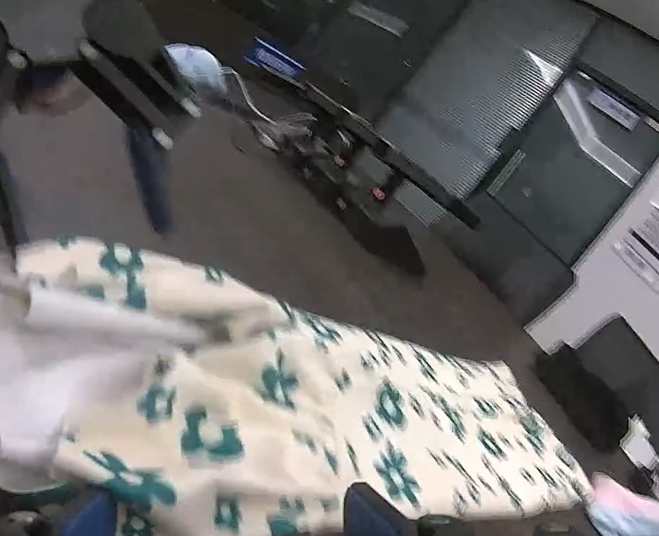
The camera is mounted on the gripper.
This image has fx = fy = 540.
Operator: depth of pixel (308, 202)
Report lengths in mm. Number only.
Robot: 718
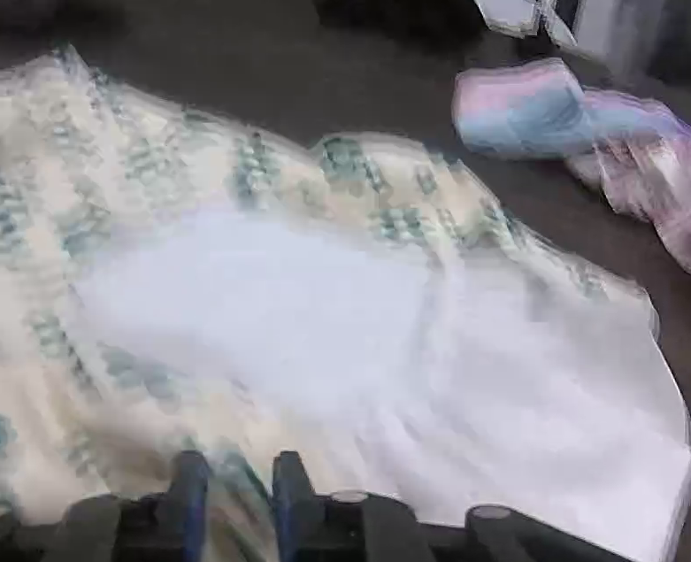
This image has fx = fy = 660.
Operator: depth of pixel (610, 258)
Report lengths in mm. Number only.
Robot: 423
